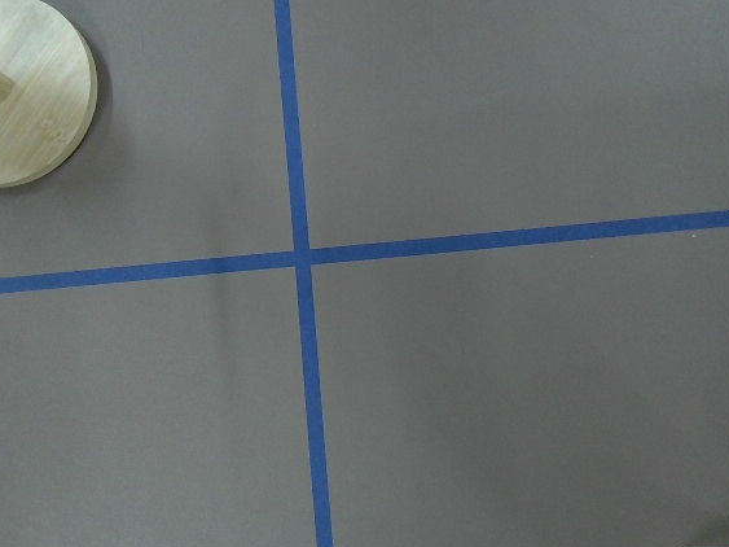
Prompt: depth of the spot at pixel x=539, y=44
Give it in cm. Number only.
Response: 37.8

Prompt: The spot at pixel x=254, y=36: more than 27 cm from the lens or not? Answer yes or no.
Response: yes

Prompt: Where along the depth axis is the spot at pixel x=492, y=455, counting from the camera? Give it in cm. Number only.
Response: 36.6

